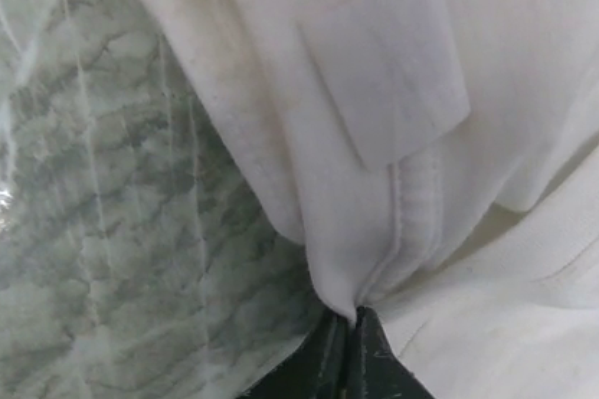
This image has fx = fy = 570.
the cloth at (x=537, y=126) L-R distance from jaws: 4.0 cm right
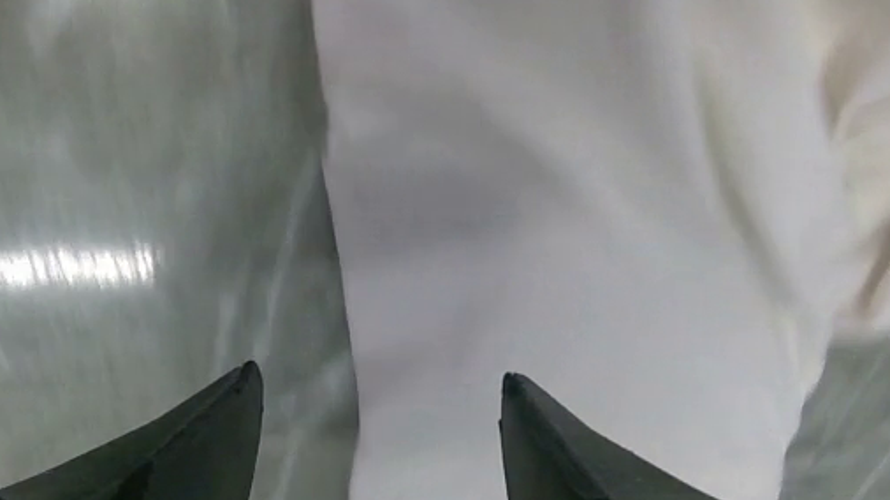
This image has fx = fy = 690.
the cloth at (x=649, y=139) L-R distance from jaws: 8.3 cm right
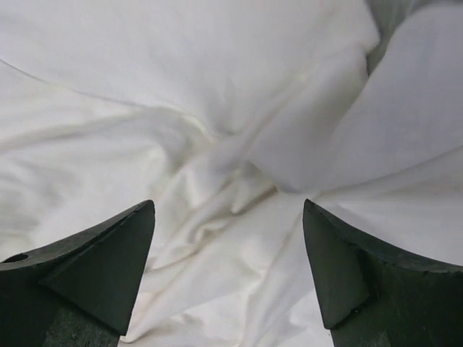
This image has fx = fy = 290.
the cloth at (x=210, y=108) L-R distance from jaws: 1.2 cm left
